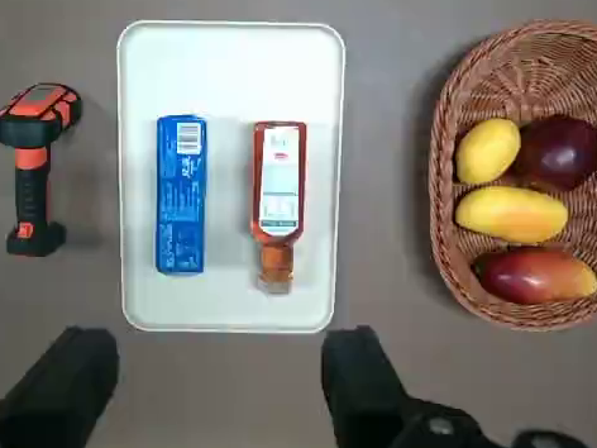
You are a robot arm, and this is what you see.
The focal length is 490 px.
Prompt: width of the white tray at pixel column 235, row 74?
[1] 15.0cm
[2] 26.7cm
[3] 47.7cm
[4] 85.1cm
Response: 2

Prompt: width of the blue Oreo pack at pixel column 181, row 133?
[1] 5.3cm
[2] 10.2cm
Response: 1

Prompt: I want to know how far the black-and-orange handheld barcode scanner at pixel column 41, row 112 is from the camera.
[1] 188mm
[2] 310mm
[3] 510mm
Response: 3

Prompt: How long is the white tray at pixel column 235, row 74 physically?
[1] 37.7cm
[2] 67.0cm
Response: 1

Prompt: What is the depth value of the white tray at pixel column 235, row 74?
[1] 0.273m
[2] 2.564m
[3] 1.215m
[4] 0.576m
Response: 4

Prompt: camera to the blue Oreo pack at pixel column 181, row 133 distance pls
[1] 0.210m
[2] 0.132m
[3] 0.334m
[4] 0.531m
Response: 4

